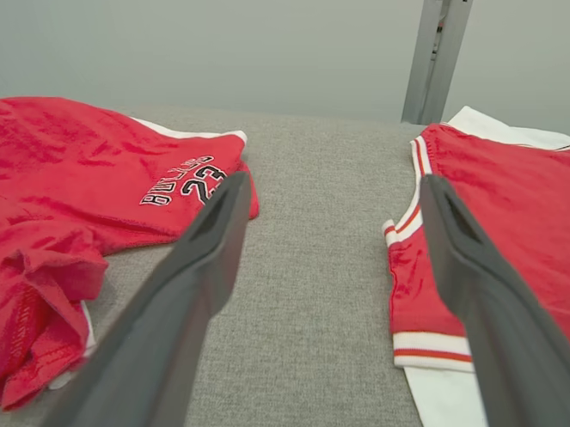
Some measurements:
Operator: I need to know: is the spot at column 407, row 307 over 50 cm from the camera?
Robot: no
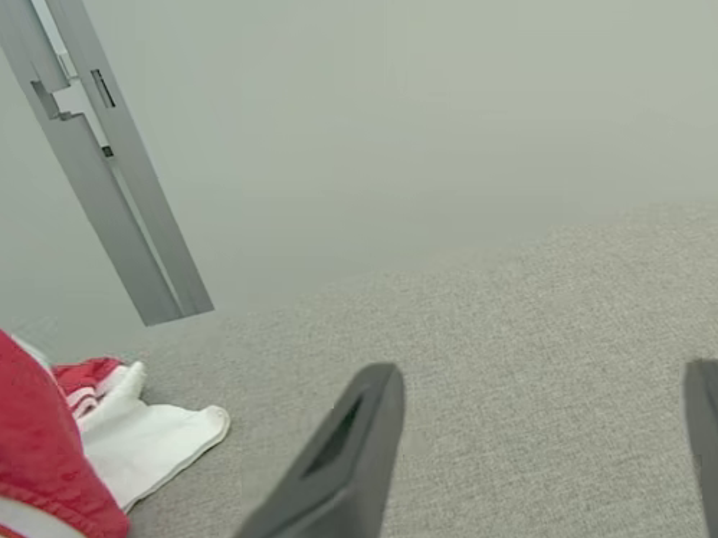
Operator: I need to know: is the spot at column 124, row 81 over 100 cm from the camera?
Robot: no
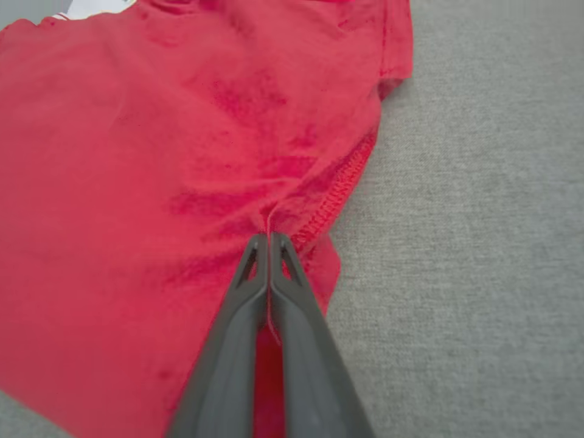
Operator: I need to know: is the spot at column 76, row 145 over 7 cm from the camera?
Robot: yes
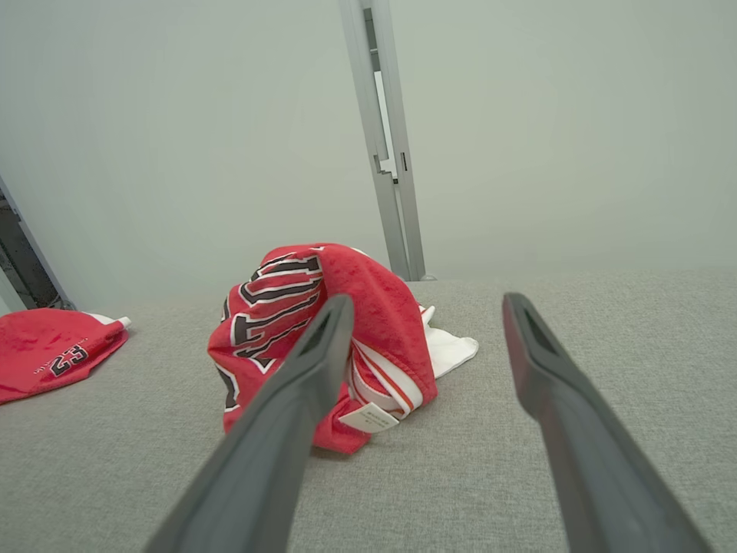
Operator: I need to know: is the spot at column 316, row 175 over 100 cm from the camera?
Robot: no
